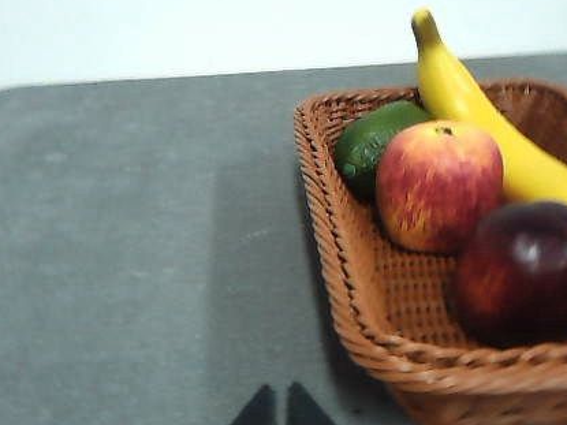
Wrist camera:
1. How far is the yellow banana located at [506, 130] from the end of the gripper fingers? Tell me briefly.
About 12.4 in straight-line.
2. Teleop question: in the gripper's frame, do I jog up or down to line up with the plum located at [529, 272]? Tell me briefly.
Move the gripper down.
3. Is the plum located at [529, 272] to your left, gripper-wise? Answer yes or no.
no
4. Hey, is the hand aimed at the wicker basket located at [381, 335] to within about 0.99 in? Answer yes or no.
no
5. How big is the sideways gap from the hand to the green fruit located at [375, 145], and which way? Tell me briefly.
Probably 2.2 in right.
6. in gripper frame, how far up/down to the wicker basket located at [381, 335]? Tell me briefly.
Shift 1.3 in down.
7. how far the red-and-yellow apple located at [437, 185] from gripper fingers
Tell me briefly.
Distance is 8.9 in.
